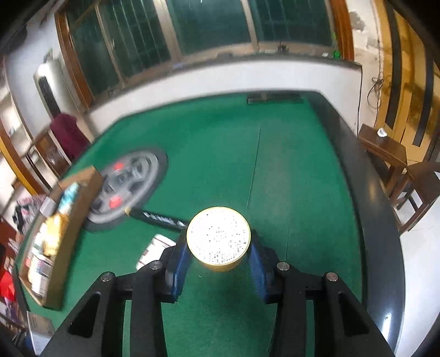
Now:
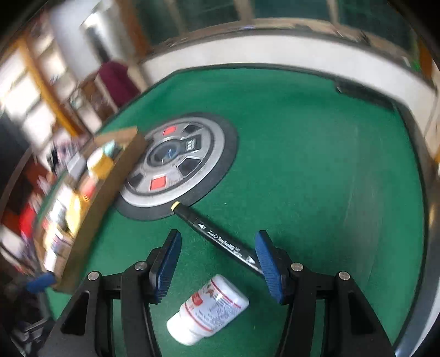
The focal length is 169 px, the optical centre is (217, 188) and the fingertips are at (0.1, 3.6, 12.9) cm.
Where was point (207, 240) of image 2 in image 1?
[158, 226]
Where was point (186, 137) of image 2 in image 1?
[131, 167]
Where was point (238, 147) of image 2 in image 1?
[168, 164]
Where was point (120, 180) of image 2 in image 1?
[86, 208]
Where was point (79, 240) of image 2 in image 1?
[58, 262]
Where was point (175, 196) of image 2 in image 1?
[128, 206]
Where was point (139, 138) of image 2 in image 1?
[97, 174]
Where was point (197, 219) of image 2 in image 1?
[147, 215]
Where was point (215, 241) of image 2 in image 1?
[166, 225]
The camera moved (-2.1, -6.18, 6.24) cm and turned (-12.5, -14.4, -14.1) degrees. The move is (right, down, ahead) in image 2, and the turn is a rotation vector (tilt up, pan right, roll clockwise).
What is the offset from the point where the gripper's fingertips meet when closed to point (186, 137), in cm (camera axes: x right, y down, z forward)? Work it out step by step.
Match in image 1: (131, 167)
Lens distortion: too large to triangulate
Depth by eye ≈ 25.9 cm
Right of the camera ≈ -4.8 cm
Down from the camera ≈ -8.3 cm
Offset = (right, down, depth) - fingertips = (-4.8, -8.3, 25.9) - (0.1, 3.6, 12.9) = (-4.9, -11.9, 13.0) cm
If I closed now, would that point be between the fingertips? no
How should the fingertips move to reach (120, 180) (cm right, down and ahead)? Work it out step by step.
Match in image 1: (86, 208)
Lens distortion: large, but it mostly cancels out here
Without the rotation = (86, 208) rotated by (12.5, 14.4, 14.1) degrees = (146, 147)
Parallax in y = 147 - 180 = -33 px
Pixels from centre = 147 - 188 = -41 px
Depth = (focal length · move down - pixels from centre · move ahead) / parallax = (169 · (-6.18) - (-41) · 6.24) / (-33) = (-1044.42 - (-255.84)) / (-33) = -788.58 / (-33) = 23.9 cm
Right of the camera ≈ -15.4 cm
Down from the camera ≈ -1.3 cm
Offset = (right, down, depth) - fingertips = (-15.4, -1.3, 23.9) - (0.1, 3.6, 12.9) = (-15.5, -4.9, 11.0) cm
If I closed now, would that point be between the fingertips? no
